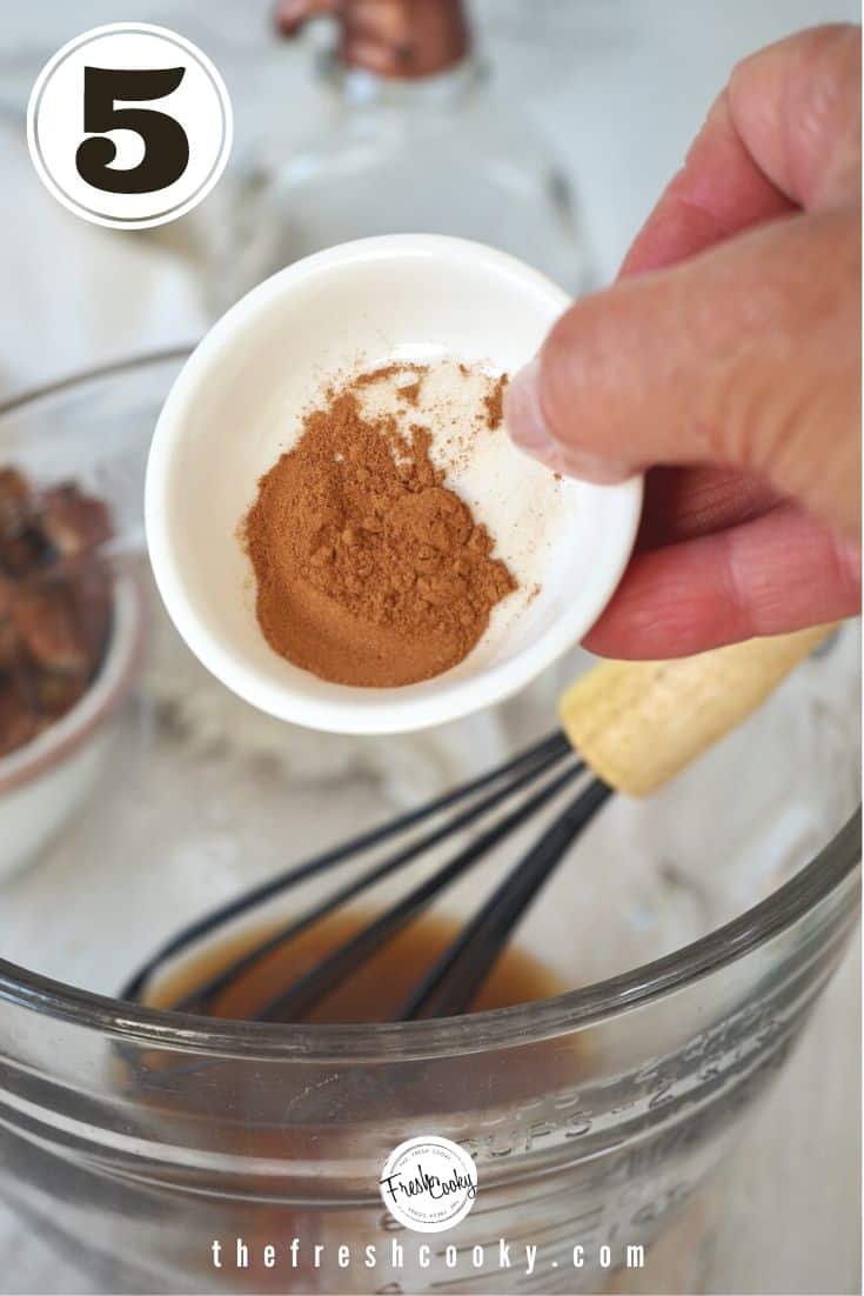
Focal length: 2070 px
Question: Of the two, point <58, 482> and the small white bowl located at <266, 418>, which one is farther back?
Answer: point <58, 482>

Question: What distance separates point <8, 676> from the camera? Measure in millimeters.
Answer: approximately 444 millimeters

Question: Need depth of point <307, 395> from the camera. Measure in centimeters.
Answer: approximately 33 centimeters

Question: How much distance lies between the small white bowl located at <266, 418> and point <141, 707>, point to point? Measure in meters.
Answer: approximately 0.16 meters

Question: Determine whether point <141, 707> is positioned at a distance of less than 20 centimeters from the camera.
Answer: no

